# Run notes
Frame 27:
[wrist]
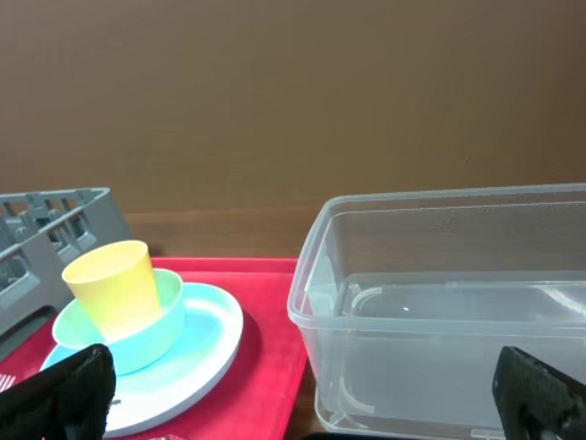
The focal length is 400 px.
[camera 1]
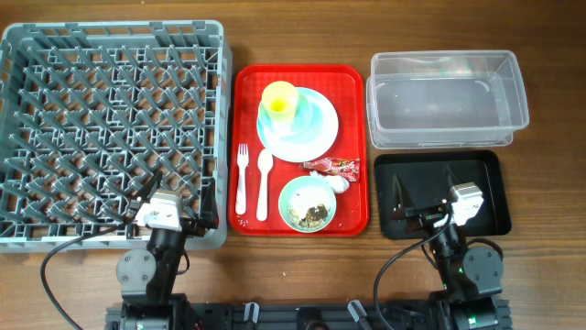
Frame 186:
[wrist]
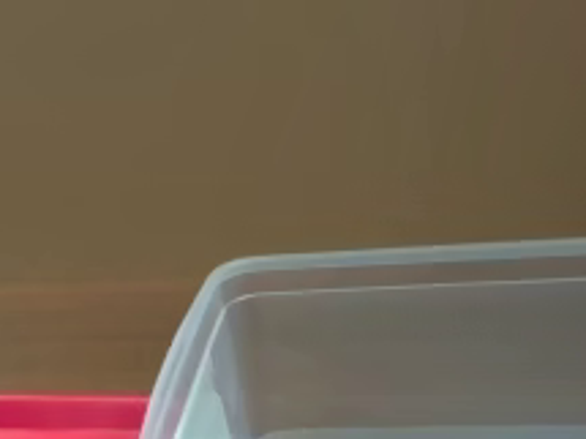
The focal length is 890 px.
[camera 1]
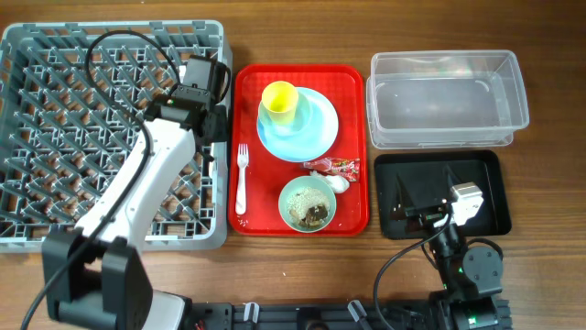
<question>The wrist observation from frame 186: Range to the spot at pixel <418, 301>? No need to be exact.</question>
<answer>Roughly 37 cm from the viewpoint.</answer>
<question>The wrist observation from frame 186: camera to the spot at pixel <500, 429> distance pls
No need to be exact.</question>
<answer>I'd say 40 cm.</answer>
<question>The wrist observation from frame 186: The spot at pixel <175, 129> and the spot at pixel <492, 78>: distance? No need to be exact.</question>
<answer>Roughly 20 cm.</answer>
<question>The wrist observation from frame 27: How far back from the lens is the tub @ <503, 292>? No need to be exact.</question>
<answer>I'd estimate 36 cm.</answer>
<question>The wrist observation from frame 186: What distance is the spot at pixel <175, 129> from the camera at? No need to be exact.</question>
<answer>It's about 60 cm away.</answer>
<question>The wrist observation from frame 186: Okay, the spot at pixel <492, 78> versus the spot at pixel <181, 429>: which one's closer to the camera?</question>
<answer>The spot at pixel <181, 429>, it seems.</answer>
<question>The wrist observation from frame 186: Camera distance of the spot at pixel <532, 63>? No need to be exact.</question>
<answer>Its depth is about 56 cm.</answer>
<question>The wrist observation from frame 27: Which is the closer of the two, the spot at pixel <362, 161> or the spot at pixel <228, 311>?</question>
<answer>The spot at pixel <228, 311> is the nearer one.</answer>
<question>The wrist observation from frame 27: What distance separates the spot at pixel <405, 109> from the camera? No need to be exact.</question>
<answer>The depth is 54 cm.</answer>
